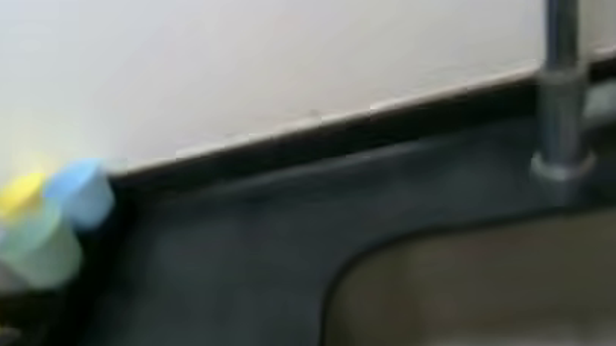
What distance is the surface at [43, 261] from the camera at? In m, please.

~0.476 metres.

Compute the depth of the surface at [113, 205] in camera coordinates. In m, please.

~0.575 metres.

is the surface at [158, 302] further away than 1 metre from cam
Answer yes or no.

No.

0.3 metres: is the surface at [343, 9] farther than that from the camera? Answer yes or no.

Yes.

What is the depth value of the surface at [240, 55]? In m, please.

~0.526 metres.

